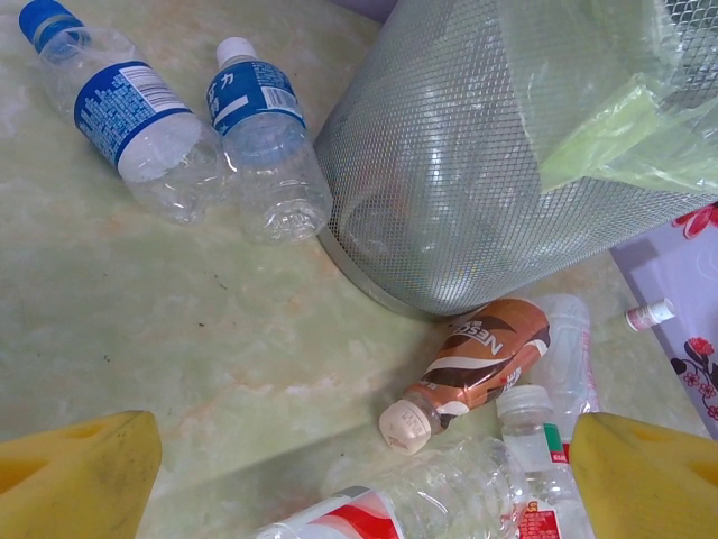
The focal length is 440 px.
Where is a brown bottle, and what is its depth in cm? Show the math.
Pixel: (485, 356)
Edge pixels: (439, 351), (489, 400)
Apparent span = √((489 − 439)² + (400 − 351)²) = 70 px
Real span ≈ 4.8 cm
Distance from the camera = focal length × real span ÷ apparent span = 440 × 4.8 ÷ 70 = 30.2 cm
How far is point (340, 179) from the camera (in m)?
0.316
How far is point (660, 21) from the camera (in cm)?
15.4
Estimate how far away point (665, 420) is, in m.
0.524
